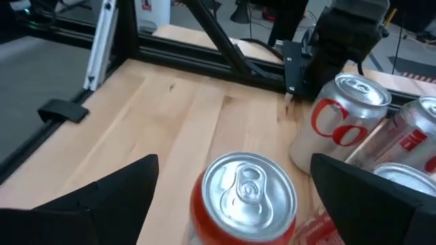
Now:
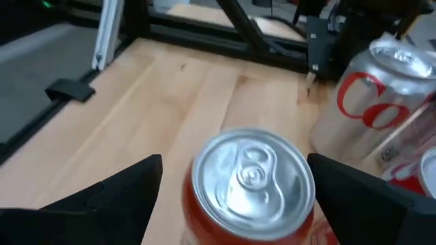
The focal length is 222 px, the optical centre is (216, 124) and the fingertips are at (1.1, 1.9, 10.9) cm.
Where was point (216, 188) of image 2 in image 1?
[220, 200]
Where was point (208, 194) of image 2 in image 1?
[214, 206]
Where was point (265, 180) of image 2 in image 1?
[258, 195]
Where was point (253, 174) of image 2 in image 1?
[249, 190]
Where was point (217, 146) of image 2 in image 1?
[219, 166]
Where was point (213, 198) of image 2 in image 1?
[219, 209]
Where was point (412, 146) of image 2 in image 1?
[372, 159]
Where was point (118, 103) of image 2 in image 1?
[113, 123]
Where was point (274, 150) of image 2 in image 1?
[264, 170]
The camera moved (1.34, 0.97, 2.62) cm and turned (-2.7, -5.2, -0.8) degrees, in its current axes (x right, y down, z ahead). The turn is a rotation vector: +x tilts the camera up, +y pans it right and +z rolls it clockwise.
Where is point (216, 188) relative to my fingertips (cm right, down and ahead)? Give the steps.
In image 1: (220, 200)
Lens distortion: small
Without the rotation = (220, 200) rotated by (2.7, 5.2, 0.8) degrees = (239, 189)
Shift in x = 239 − 216 = 23 px
Pixels from centre = 239 − 216 = 23 px
Depth = (focal length × move right − pixels from centre × move ahead) / shift = (222 × 1.34 − 23 × 2.62) / 23 = (297.48 − 60.26) / 23 = 237.22 / 23 = 10.3 cm
Right of the camera = (x − centre x) × depth / focal length = (216 − 216) × 10.3 / 222 = 0.0 cm
Down from the camera = (y − centre y) × depth / focal length = (188 − 124) × 10.3 / 222 = 3.0 cm
From the fingertips = (right, down, depth) − fingertips = (0.0, 3.0, 10.3) − (1.1, 1.9, 10.9) = (-1.1, 1.1, -0.6) cm
Between the fingers? yes
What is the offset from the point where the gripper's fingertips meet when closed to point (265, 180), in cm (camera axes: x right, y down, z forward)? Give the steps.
In image 1: (258, 195)
Lens distortion: small
Without the rotation = (258, 195) rotated by (2.7, 5.2, 0.8) degrees = (278, 186)
Shift in x = 278 − 265 = 13 px
Pixels from centre = 278 − 216 = 62 px
Depth = (focal length × move right − pixels from centre × move ahead) / shift = (222 × 1.34 − 62 × 2.62) / 13 = (297.48 − 162.44) / 13 = 135.04 / 13 = 10.4 cm
Right of the camera = (x − centre x) × depth / focal length = (265 − 216) × 10.4 / 222 = 2.3 cm
Down from the camera = (y − centre y) × depth / focal length = (180 − 124) × 10.4 / 222 = 2.6 cm
From the fingertips = (right, down, depth) − fingertips = (2.3, 2.6, 10.4) − (1.1, 1.9, 10.9) = (1.2, 0.7, -0.5) cm
Between the fingers? yes
